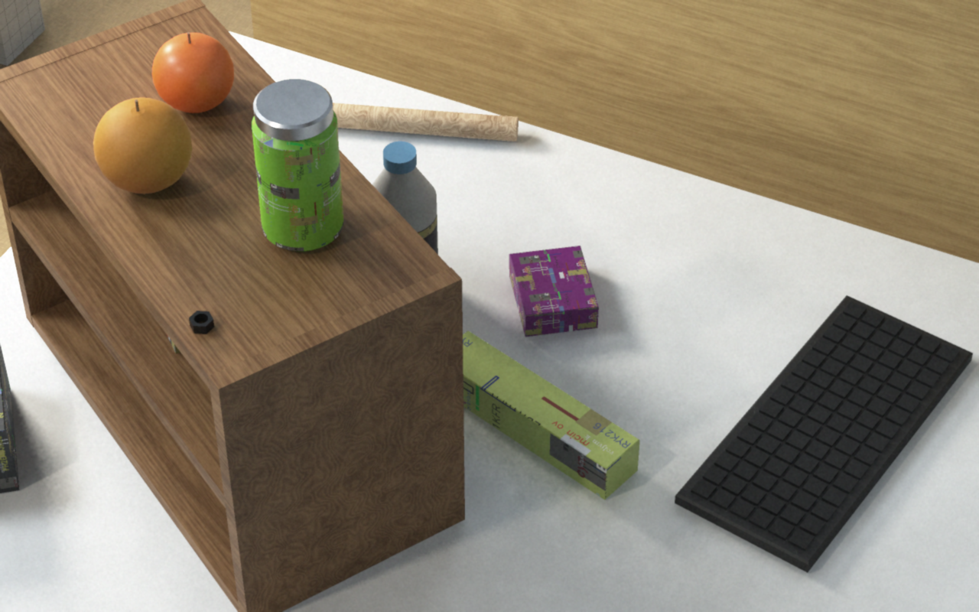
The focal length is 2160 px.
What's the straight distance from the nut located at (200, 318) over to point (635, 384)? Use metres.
0.5 m
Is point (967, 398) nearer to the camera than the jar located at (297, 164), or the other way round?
the jar located at (297, 164)
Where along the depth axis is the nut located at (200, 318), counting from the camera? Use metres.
1.6 m
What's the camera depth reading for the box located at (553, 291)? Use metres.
2.0 m
